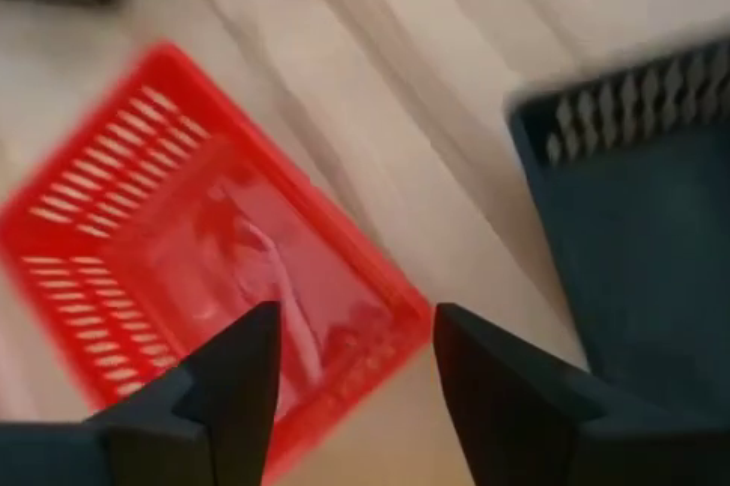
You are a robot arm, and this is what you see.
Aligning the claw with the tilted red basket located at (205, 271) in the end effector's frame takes 2.4 inches left and 1.3 inches down.
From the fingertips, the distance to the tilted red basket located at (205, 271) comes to 5.2 inches.
